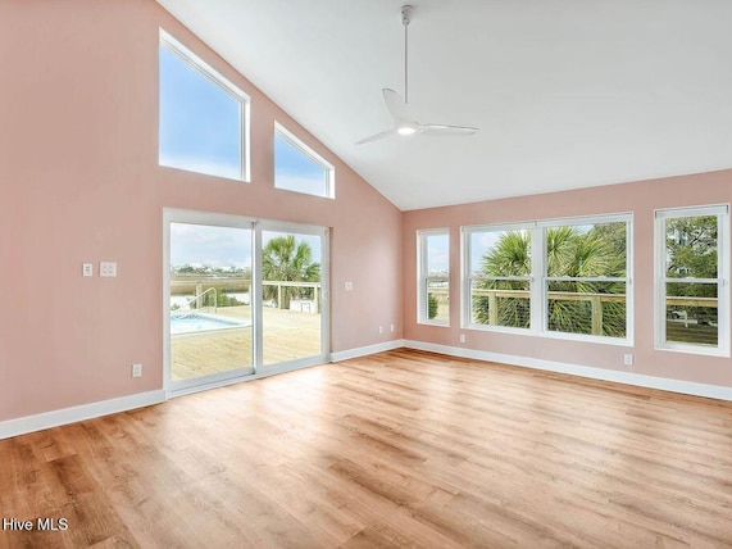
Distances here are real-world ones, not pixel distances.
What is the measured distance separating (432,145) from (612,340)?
11.1 feet

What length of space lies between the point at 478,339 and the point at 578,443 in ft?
9.81

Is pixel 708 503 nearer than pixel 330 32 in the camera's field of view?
Yes

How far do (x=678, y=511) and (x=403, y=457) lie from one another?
162 centimetres

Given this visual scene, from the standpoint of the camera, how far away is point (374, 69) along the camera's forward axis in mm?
4061

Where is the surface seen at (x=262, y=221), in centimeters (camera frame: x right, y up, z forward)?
(-134, 69, 497)

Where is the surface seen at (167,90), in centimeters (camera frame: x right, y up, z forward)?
(-220, 203, 425)

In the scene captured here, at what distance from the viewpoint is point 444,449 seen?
9.77ft

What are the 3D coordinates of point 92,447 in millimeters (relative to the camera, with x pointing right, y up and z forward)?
(-2126, -1341, 2975)

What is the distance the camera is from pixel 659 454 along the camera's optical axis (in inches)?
115

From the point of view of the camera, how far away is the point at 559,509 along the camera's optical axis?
2.24 meters

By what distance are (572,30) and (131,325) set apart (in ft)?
15.4

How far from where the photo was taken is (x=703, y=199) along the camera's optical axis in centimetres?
433

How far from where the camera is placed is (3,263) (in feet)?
10.3

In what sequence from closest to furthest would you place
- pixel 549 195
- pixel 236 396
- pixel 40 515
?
pixel 40 515 → pixel 236 396 → pixel 549 195

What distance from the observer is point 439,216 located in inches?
259

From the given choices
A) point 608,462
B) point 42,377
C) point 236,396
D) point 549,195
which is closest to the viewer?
point 608,462

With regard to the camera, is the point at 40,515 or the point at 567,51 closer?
the point at 40,515

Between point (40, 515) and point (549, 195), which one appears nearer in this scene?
point (40, 515)

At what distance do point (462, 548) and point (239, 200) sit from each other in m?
4.13

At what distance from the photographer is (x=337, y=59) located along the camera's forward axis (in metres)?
4.07

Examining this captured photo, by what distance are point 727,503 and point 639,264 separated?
9.91 feet

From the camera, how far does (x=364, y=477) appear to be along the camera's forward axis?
8.39 feet
